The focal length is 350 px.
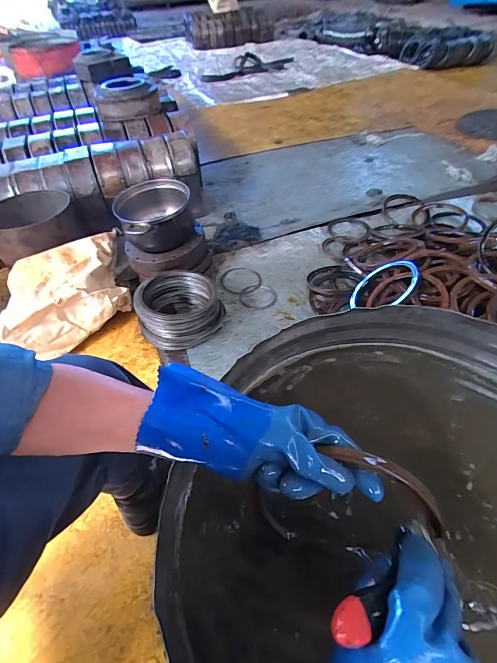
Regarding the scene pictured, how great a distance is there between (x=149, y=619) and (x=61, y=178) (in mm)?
1414

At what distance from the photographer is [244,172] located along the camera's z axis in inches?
76.85

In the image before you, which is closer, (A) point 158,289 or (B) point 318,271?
(A) point 158,289

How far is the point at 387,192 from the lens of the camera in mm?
1716

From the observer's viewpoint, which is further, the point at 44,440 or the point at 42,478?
the point at 42,478

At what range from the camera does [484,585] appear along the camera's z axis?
385 millimetres

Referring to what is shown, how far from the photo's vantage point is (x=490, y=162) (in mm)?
1978

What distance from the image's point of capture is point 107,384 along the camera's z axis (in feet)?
1.124

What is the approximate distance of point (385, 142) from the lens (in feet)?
7.422

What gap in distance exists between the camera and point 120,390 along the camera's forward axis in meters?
0.343

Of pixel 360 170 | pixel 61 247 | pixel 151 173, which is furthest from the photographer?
pixel 360 170

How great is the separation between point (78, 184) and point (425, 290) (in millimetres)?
1300

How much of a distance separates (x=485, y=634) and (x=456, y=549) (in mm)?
76

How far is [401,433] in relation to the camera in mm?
504

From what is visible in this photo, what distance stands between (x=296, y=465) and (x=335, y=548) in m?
0.181

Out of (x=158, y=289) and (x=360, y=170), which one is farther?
(x=360, y=170)

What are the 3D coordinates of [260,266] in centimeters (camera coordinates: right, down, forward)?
(4.4, -22.8, 123.0)

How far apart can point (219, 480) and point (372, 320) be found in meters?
0.337

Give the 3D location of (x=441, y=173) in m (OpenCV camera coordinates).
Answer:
(1.024, -0.840, 1.857)

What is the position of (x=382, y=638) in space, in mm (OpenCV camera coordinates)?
(88, 202, 230)

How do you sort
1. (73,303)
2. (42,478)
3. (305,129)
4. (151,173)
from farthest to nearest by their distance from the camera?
1. (305,129)
2. (151,173)
3. (73,303)
4. (42,478)

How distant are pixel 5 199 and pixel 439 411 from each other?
4.875ft

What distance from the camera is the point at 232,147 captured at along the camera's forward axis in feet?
7.357
